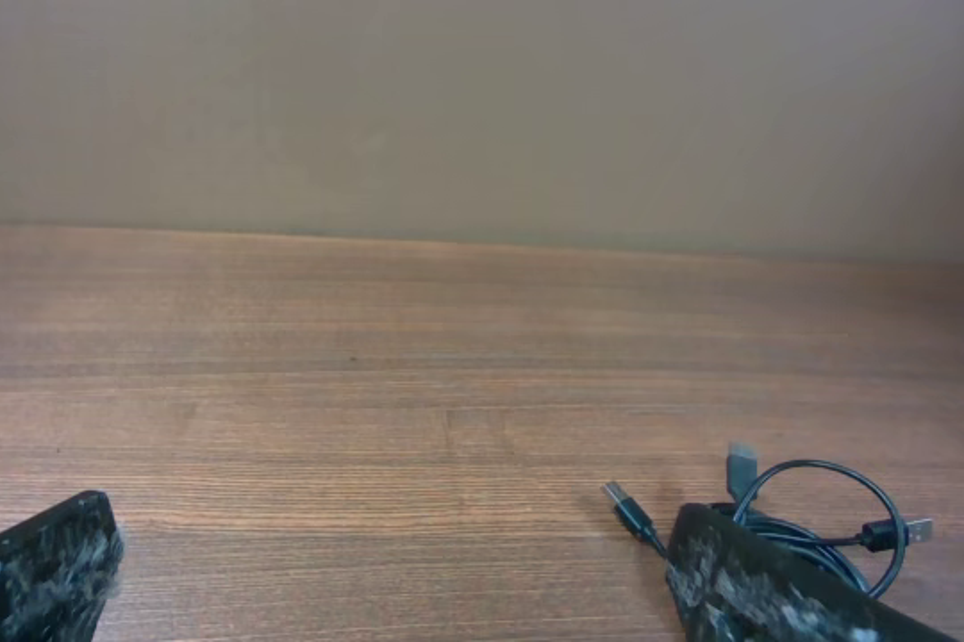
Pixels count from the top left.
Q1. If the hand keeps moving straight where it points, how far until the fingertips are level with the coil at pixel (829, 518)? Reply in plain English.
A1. The remaining forward travel before the fingers are even with the coil at pixel (829, 518) is 18.0 cm.

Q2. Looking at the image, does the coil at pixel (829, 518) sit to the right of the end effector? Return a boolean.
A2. True

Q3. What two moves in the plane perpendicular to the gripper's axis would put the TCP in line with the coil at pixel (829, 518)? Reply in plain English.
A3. The in-plane displacement from the gripper axis to the coil at pixel (829, 518) amounts to 25.0 cm to the right and 17.8 cm down.

